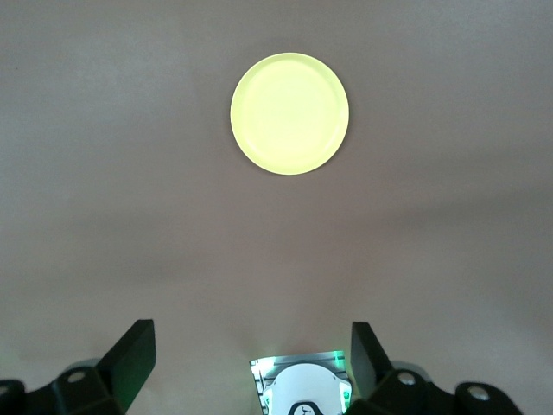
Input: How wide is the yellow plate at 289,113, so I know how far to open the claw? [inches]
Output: 7.4
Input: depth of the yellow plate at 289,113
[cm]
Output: 53.4
